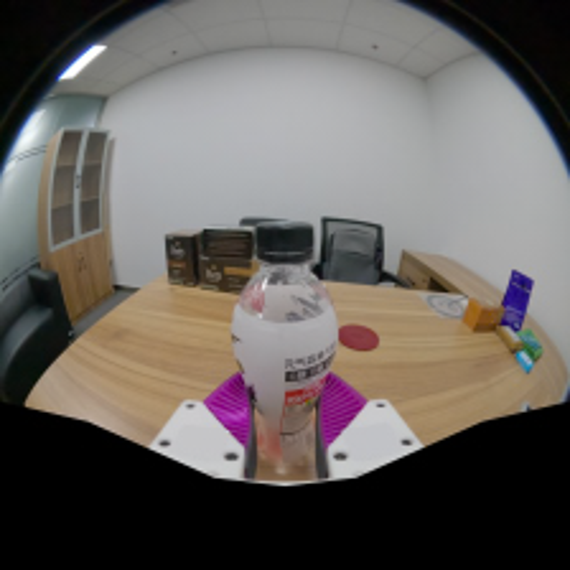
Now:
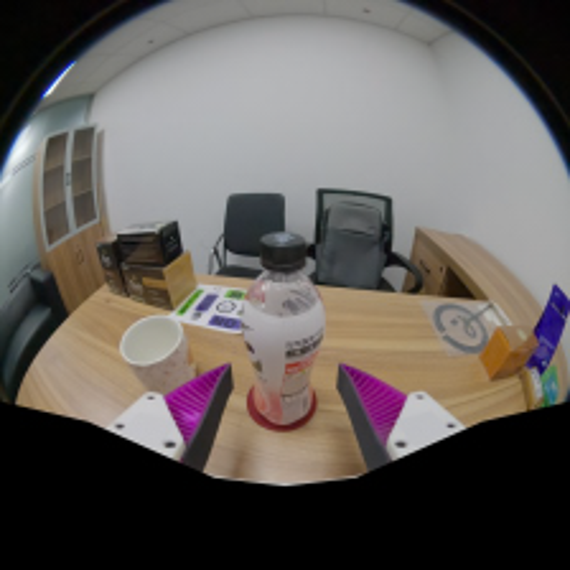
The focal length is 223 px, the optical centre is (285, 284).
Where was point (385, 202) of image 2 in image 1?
[377, 229]
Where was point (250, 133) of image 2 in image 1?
[261, 164]
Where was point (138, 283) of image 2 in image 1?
[217, 272]
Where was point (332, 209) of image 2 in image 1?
[336, 235]
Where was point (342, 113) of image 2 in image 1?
[342, 151]
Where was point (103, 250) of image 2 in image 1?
[175, 242]
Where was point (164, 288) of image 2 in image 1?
[246, 276]
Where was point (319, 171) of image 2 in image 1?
[319, 202]
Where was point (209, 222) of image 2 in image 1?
hidden
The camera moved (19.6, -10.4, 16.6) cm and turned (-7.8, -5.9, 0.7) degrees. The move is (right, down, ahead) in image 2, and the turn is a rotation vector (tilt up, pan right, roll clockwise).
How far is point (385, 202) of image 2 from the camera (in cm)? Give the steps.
Same point in image 1: (377, 229)
Lens distortion: too large to triangulate
Depth ≈ 107.1 cm
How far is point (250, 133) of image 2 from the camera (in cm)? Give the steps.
Same point in image 1: (261, 164)
Lens distortion: too large to triangulate
Depth ≈ 126.6 cm
